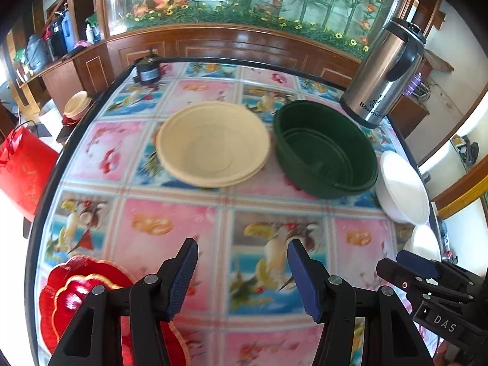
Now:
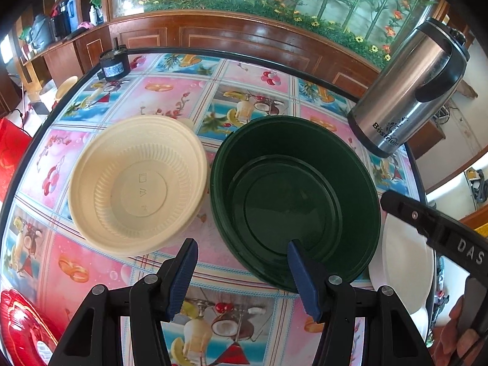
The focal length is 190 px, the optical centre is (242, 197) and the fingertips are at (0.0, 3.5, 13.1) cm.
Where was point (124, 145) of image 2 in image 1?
[197, 121]
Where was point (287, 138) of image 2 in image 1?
[306, 115]
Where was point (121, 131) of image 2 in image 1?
[192, 112]
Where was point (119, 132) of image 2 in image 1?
[190, 112]
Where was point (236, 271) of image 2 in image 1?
[293, 200]
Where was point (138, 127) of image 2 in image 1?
[205, 109]
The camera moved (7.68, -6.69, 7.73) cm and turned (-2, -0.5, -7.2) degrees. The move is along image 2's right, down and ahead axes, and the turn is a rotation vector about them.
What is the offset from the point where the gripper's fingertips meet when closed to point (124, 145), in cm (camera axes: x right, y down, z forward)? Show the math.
In image 1: (197, 121)
Lens distortion: too large to triangulate
Estimated depth ≈ 17.4 cm
Right of the camera ≈ -13.0 cm
Down from the camera ≈ -5.8 cm
From the fingertips = (right, down, depth) - fingertips = (-13.0, -5.8, 17.4) - (0.0, 3.5, 13.1) = (-13.0, -9.3, 4.3) cm
Between the fingers? no
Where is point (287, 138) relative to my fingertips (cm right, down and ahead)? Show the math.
In image 1: (306, 115)
Lens distortion: too large to triangulate
Estimated depth ≈ 20.3 cm
Right of the camera ≈ 5.2 cm
Down from the camera ≈ -6.7 cm
From the fingertips = (right, down, depth) - fingertips = (5.2, -6.7, 20.3) - (0.0, 3.5, 13.1) = (5.2, -10.2, 7.2) cm
Between the fingers? no
